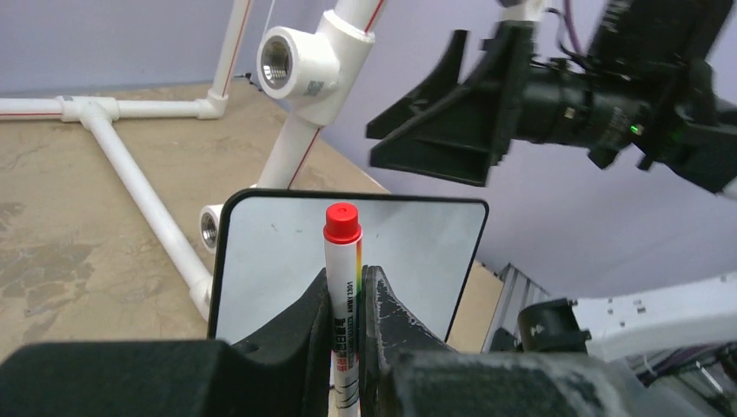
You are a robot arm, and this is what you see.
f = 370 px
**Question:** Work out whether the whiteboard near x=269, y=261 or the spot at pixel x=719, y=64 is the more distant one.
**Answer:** spot at pixel x=719, y=64

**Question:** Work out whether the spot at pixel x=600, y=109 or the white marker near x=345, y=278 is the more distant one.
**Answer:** spot at pixel x=600, y=109

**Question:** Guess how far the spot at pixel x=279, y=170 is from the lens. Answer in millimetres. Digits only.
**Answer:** 269

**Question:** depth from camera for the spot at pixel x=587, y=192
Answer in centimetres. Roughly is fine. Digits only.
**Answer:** 65

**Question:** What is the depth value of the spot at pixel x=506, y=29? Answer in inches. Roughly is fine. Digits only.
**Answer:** 8

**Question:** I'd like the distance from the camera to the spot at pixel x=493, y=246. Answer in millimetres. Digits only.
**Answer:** 767

